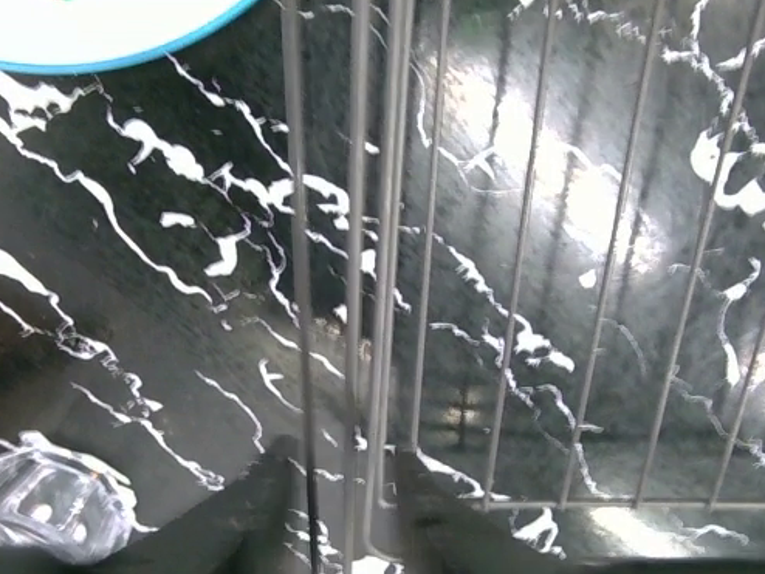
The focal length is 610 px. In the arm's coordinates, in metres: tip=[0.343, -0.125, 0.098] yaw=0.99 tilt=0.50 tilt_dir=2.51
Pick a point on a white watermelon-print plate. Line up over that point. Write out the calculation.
White watermelon-print plate: at (6, 33)
Going straight down, the gripper lands at: (339, 342)
Offset right in the picture ≈ -0.099 m
Offset up in the picture ≈ 0.100 m
Picture right, in the arm's axes = (cos(yaw), sin(yaw)) = (cos(0.99), sin(0.99)) = (0.549, 0.836)
Picture up, in the arm's axes = (-sin(yaw), cos(yaw)) = (-0.836, 0.549)
Move = offset right × picture right + offset up × picture up = -0.099 × (0.549, 0.836) + 0.100 × (-0.836, 0.549) = (-0.138, -0.028) m
Goal = tip + move = (0.343, -0.125) + (-0.138, -0.028) = (0.205, -0.153) m
Length of the move = √((-0.138)² + (-0.028)²) = 0.141 m
Lined up before the move (within 0.02 m)? 0.141 ≥ 0.02, so no
